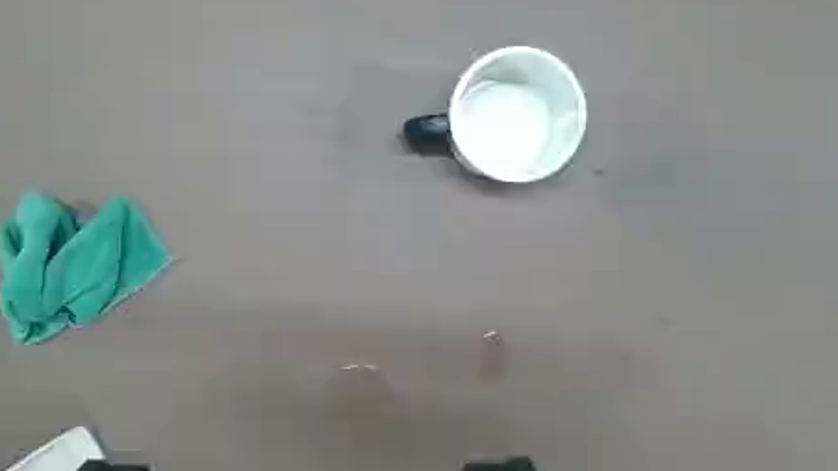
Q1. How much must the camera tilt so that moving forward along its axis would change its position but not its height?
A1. 84°.

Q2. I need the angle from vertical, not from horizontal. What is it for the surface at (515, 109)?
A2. 88°.

